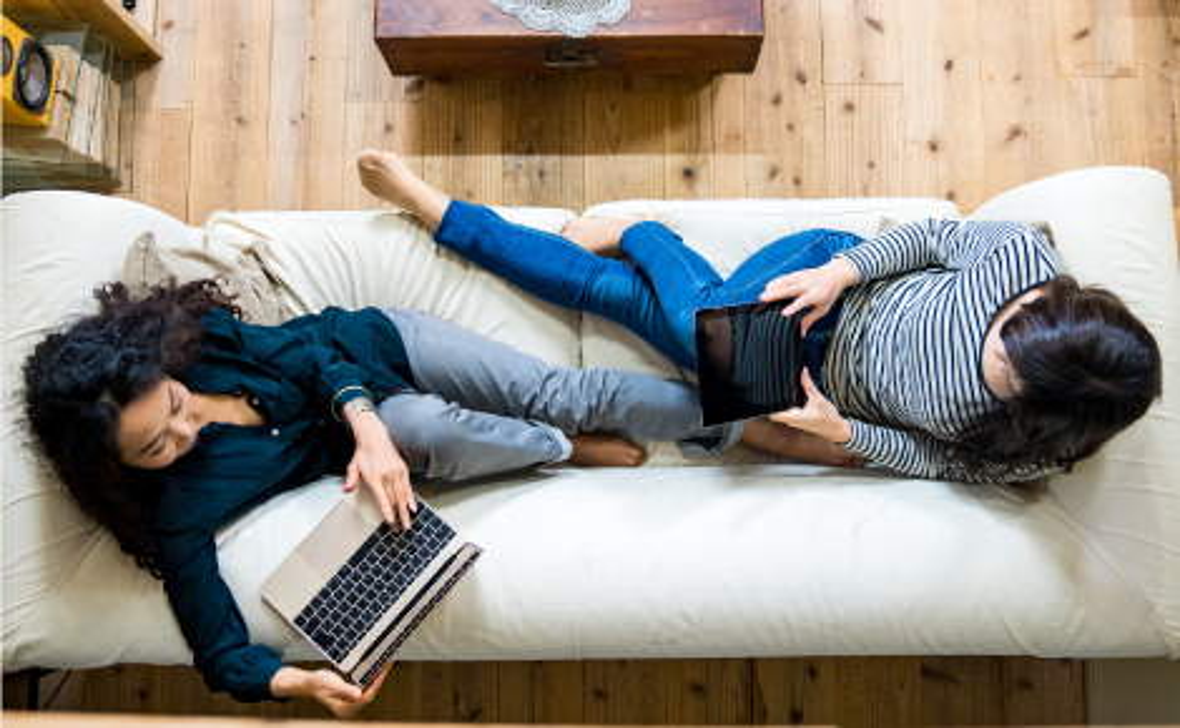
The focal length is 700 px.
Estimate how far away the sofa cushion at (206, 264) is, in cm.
134.0
